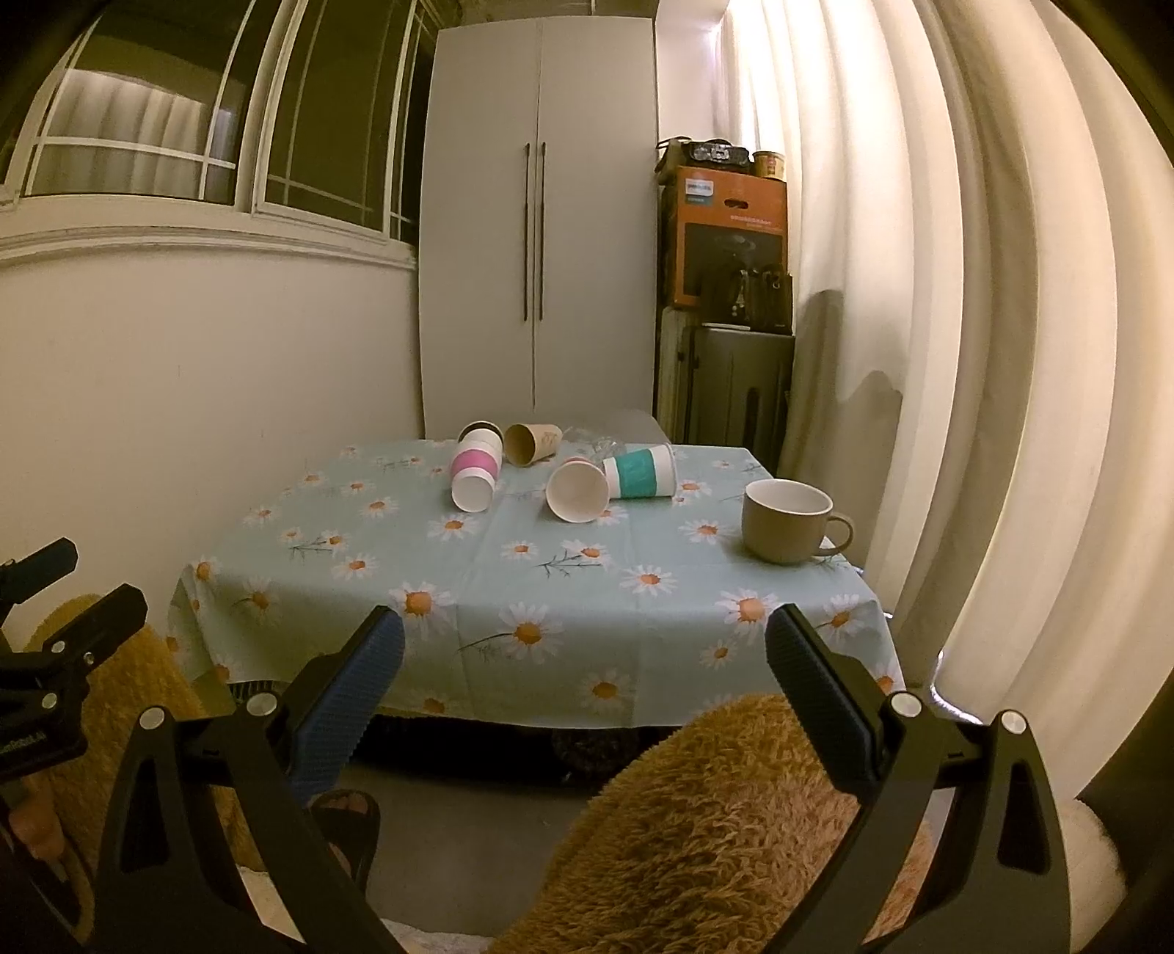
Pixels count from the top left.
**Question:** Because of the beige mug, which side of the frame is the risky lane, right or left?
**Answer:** right

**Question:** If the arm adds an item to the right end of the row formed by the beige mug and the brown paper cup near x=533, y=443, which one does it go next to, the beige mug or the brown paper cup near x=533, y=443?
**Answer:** the beige mug

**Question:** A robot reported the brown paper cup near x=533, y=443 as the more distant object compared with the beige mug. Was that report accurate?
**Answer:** yes

